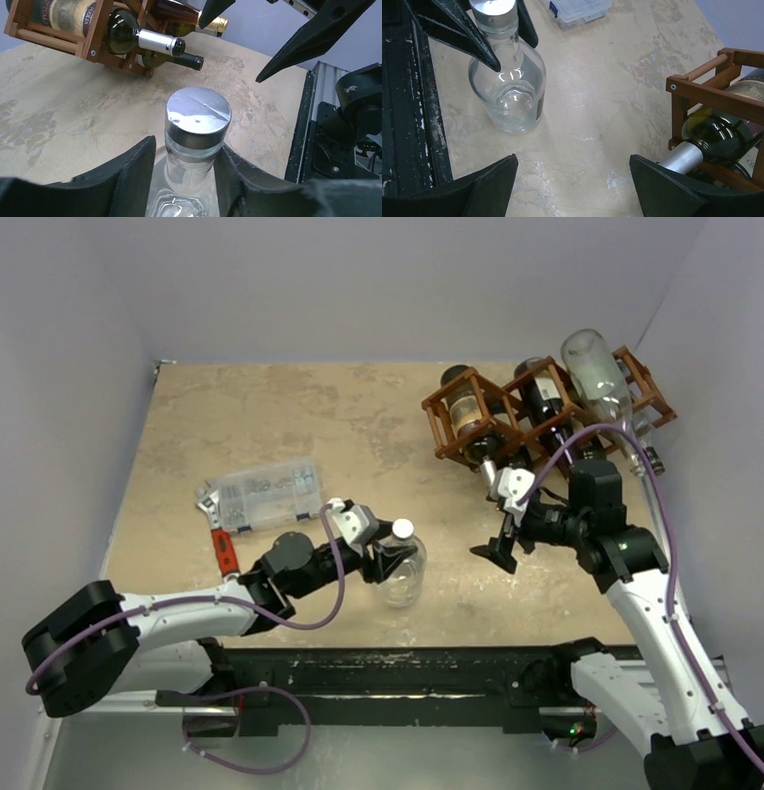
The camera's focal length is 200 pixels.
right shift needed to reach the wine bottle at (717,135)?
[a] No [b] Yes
b

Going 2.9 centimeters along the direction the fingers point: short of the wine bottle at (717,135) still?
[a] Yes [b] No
a

